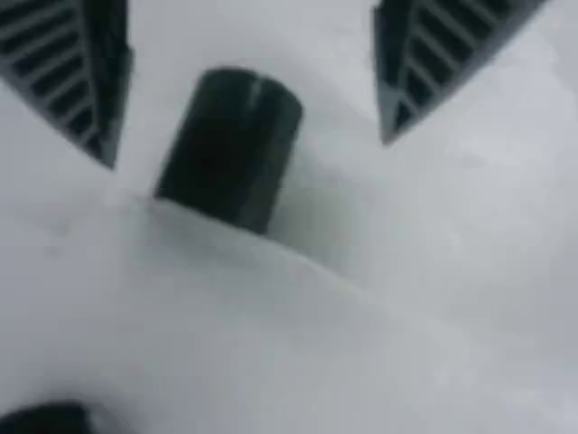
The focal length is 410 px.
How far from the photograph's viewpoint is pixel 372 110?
132 mm

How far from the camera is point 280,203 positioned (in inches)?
5.59

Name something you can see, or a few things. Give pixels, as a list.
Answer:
- black sleeve (231,149)
